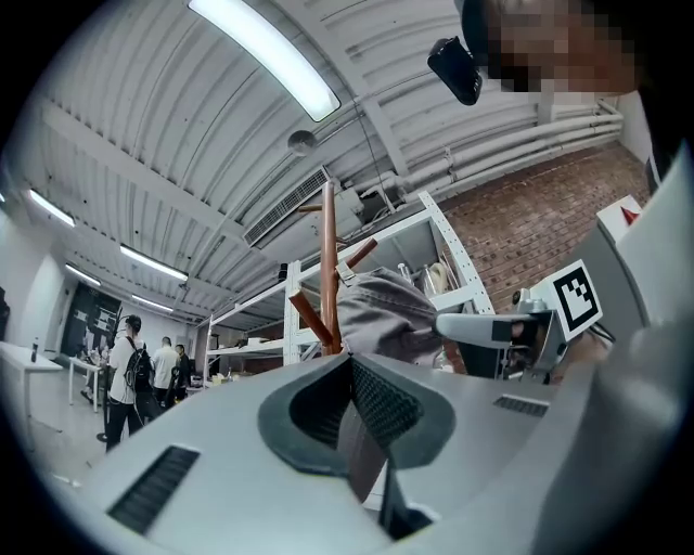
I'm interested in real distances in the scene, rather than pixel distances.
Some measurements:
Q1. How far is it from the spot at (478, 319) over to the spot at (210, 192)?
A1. ~2.24 m

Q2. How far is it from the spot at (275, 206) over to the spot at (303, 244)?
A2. ~0.52 m

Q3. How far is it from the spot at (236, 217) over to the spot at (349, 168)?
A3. ~1.45 m

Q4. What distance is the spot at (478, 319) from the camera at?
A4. ~0.13 m

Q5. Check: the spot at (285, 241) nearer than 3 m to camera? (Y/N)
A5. Y

